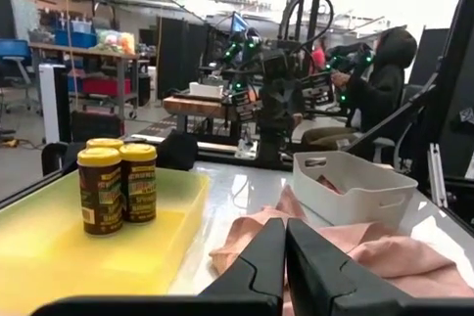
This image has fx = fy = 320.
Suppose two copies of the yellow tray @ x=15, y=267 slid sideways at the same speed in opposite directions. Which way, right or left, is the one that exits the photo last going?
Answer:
Right.
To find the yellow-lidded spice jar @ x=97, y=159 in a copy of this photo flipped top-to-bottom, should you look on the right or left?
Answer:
Left.
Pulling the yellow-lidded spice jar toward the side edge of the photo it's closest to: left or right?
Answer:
Left.
